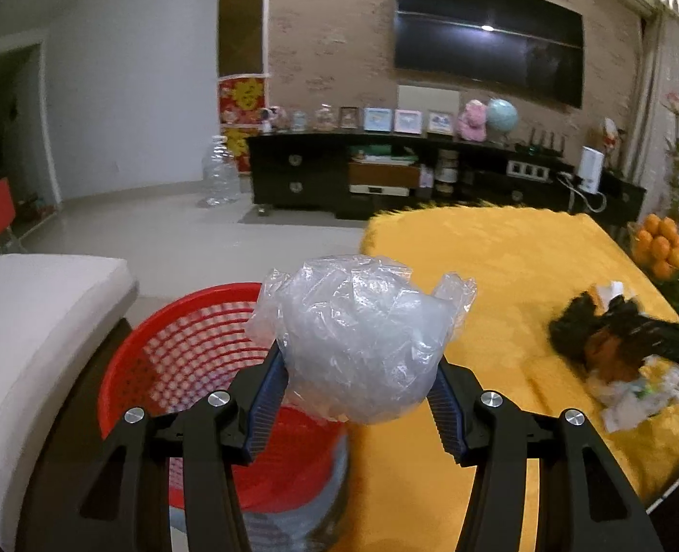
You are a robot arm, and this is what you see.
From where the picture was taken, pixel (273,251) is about one hundred twenty-six centimetres away.
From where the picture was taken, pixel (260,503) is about twelve centimetres away.
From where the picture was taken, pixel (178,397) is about twenty-six centimetres away.
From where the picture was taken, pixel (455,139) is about one hundred twenty-three centimetres away.
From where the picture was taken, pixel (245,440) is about seven centimetres away.
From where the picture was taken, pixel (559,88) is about one hundred fifteen centimetres away.
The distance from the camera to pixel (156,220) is one hundred sixty-one centimetres.
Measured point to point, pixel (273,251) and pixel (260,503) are one hundred nineteen centimetres apart.
